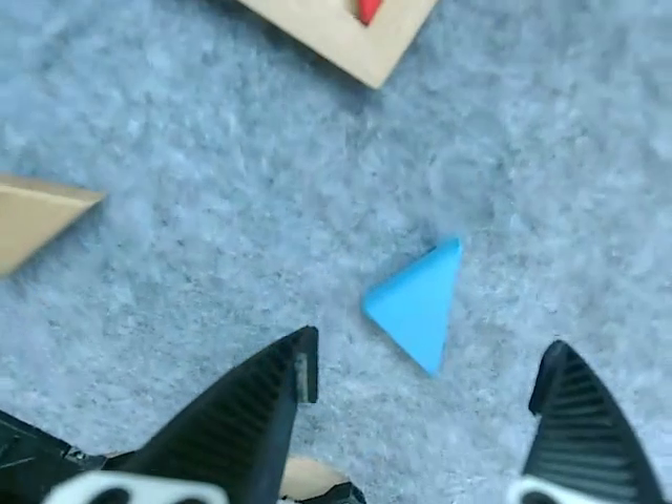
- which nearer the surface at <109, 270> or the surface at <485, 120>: The surface at <485, 120>
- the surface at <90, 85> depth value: 11.7 cm
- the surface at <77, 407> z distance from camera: 16.9 cm
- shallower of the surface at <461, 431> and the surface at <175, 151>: The surface at <175, 151>
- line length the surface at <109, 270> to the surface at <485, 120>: 11.5 cm
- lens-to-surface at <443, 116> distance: 11.7 cm
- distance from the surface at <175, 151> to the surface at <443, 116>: 6.9 cm
